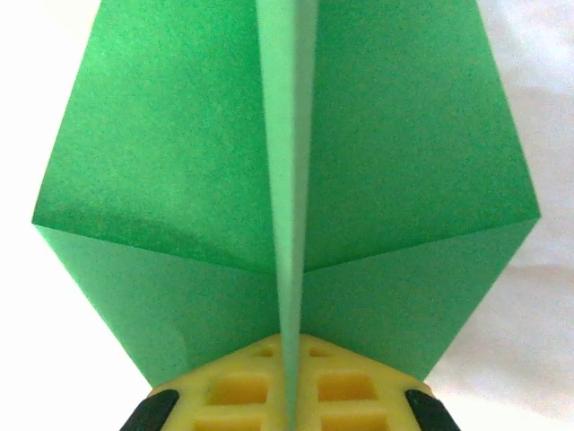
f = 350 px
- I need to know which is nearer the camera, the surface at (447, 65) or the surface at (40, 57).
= surface at (447, 65)
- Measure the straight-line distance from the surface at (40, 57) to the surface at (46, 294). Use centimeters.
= 7.6
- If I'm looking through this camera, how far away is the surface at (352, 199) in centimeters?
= 7.0
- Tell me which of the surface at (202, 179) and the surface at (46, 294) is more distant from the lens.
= surface at (46, 294)
